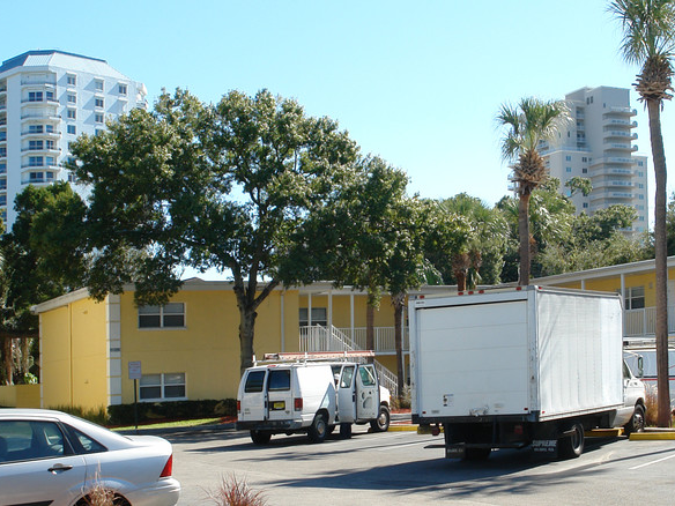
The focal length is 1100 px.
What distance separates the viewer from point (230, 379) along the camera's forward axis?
35.7 meters

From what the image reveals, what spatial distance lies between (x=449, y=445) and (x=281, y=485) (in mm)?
3101

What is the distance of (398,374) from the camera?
122ft

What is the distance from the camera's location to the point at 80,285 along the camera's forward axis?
32912mm

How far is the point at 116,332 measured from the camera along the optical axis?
33819 millimetres

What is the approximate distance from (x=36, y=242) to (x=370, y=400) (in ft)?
39.3

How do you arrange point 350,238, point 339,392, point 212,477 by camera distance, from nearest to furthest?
point 212,477 → point 339,392 → point 350,238

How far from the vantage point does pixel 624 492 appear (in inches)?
495

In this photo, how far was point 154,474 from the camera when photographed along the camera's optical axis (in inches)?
392

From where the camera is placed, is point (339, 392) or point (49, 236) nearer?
point (339, 392)

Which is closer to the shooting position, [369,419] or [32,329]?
[369,419]

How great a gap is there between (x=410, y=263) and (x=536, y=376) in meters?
16.6

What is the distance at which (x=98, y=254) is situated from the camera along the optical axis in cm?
3289

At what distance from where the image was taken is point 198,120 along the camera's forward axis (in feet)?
105

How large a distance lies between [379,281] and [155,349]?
304 inches

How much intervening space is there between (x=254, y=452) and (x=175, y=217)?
1033 cm

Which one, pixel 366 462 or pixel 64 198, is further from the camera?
pixel 64 198

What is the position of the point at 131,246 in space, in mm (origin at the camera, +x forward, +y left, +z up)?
(32639, 6086, 189)

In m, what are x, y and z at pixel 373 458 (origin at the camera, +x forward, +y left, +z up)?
(18.66, -0.62, -3.49)

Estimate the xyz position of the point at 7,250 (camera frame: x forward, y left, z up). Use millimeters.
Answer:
(46006, 13672, 121)

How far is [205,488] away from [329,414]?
1003cm

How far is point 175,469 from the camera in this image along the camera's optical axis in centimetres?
1740

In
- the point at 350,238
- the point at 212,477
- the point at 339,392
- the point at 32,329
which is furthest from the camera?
the point at 32,329
